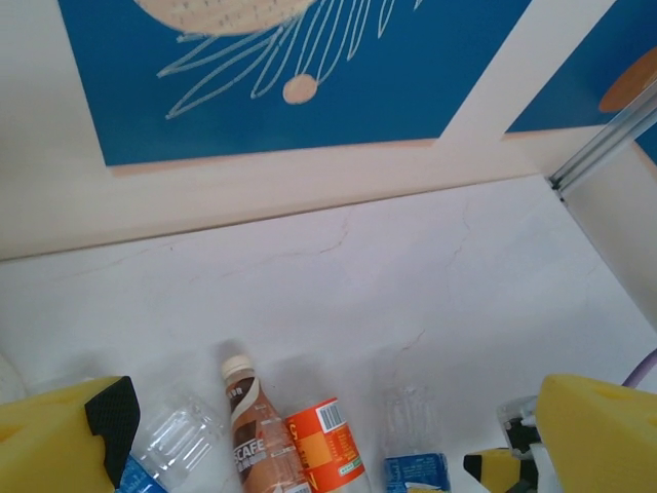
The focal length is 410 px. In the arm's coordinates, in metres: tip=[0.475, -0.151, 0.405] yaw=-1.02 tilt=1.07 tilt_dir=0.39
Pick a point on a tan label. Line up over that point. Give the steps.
Tan label: at (265, 456)
Spot straight below the gripper: (232, 489)
Offset right in the picture ≈ 0.023 m
Offset up in the picture ≈ 0.024 m
Picture right, in the arm's axes = (cos(yaw), sin(yaw)) = (cos(-1.02), sin(-1.02)) = (0.523, -0.852)
Picture up, in the arm's axes = (-sin(yaw), cos(yaw)) = (0.852, 0.523)
Move = offset right × picture right + offset up × picture up = 0.023 × (0.523, -0.852) + 0.024 × (0.852, 0.523) = (0.032, -0.007) m
New position = tip + move = (0.475, -0.151) + (0.032, -0.007) = (0.507, -0.158) m
Distance to move = √(0.032² + (-0.007)²) = 0.033 m
Lined up already (within 0.02 m)? 0.033 ≥ 0.02, so no
